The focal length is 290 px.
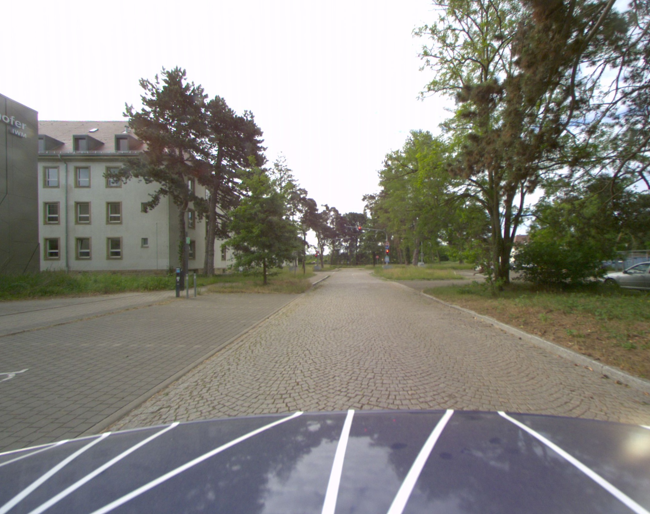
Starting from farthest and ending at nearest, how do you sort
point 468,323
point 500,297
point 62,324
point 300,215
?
1. point 300,215
2. point 500,297
3. point 62,324
4. point 468,323

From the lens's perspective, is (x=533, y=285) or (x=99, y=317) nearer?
(x=99, y=317)

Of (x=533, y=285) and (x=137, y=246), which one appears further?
(x=137, y=246)

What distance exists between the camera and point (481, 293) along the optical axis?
39.6 feet

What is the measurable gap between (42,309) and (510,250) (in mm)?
18622

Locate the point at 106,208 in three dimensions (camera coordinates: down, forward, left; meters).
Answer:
(-4.64, 30.52, 20.69)

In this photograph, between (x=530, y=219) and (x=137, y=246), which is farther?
(x=137, y=246)

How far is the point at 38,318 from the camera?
9.67 meters

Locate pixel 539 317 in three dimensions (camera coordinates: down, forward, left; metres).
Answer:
(1.50, 6.80, -5.42)

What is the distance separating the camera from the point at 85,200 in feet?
101

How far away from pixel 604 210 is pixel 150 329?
14894 mm

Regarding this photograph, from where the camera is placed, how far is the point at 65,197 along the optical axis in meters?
31.0

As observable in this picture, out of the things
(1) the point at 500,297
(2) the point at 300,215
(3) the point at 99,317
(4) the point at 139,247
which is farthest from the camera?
(2) the point at 300,215

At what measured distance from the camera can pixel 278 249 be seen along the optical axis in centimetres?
1798

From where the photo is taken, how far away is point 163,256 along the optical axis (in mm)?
30004

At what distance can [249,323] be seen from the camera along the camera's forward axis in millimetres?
8991

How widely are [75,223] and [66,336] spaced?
96.8 ft

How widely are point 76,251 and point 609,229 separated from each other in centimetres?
4020

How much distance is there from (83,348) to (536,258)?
14.2m

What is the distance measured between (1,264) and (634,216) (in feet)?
90.5

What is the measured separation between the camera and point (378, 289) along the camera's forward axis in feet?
57.6

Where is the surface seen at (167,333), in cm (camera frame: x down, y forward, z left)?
(195, 781, 393)

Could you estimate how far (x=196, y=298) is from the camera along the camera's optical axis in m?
14.8
